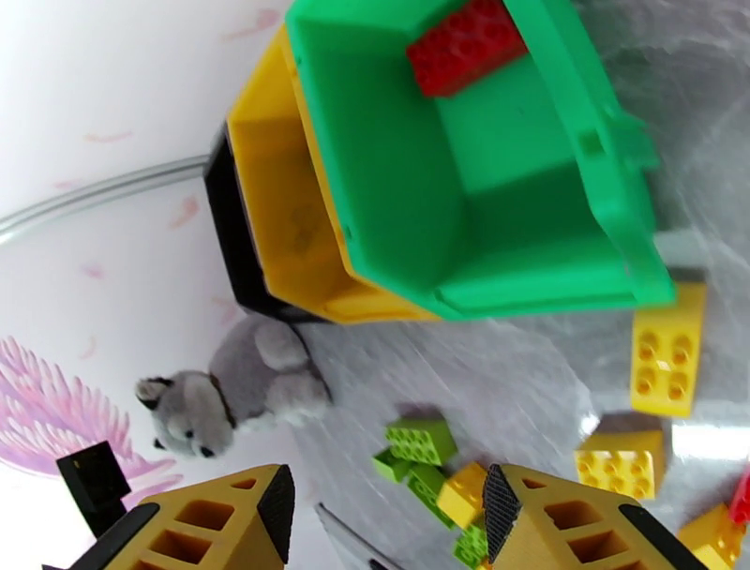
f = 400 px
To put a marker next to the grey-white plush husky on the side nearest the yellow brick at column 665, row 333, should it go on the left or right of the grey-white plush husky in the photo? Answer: right
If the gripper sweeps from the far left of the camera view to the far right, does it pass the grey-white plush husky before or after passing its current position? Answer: before
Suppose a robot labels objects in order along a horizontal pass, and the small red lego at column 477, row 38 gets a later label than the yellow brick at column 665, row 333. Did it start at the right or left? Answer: right
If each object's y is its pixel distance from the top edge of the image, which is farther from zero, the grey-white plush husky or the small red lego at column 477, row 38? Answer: the grey-white plush husky
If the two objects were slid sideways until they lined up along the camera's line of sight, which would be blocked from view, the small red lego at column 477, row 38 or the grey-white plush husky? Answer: the grey-white plush husky
